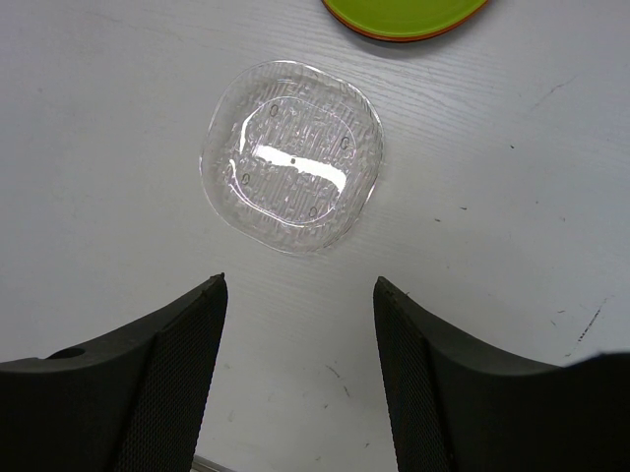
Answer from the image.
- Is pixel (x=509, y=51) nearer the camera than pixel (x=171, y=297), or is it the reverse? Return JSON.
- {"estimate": "pixel (x=509, y=51)"}
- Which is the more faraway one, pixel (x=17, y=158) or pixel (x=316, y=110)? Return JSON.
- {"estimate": "pixel (x=17, y=158)"}
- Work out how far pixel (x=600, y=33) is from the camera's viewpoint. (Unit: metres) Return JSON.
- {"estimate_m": 0.267}
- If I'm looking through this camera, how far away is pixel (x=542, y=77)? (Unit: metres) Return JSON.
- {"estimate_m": 0.278}
